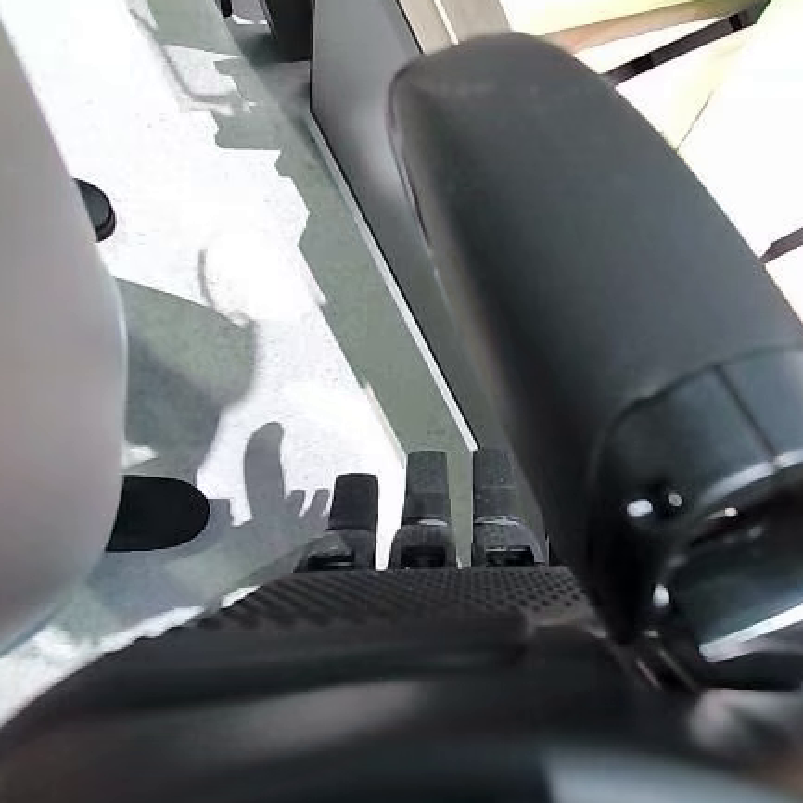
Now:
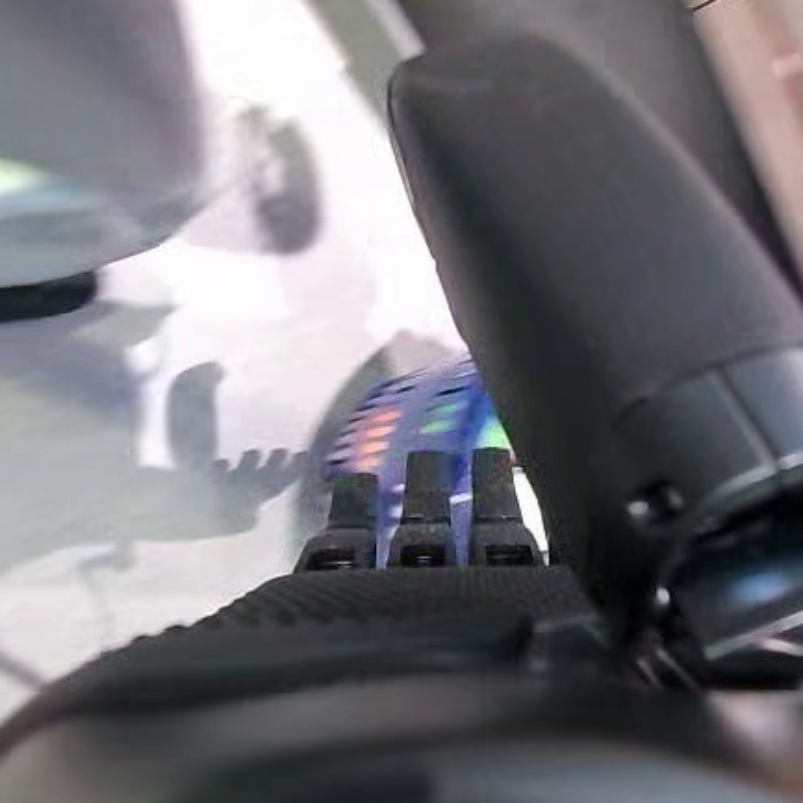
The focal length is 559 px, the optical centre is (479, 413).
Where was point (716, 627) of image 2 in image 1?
on the gripper
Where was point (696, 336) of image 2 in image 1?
on the gripper
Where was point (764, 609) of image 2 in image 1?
on the gripper
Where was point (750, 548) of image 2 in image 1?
on the gripper
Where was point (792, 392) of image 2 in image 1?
on the gripper
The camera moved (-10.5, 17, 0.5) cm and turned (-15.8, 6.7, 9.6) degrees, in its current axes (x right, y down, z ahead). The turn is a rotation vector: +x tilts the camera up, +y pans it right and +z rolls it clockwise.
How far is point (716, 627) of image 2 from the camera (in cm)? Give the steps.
In image 1: it moves with the camera, so can't triangulate
Depth by eye ≈ 5.5 cm
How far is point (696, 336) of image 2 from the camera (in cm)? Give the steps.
In image 1: it moves with the camera, so can't triangulate
Depth by eye ≈ 5.7 cm
